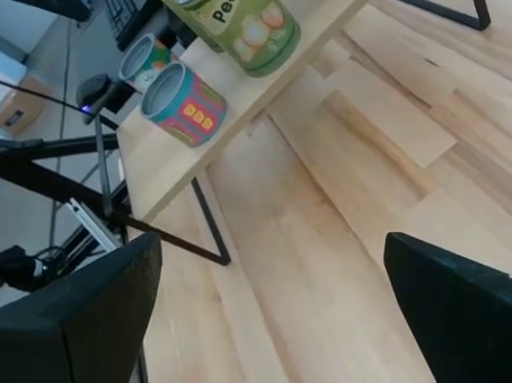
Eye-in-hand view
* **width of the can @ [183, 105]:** 3 inches
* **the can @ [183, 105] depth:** 13 inches
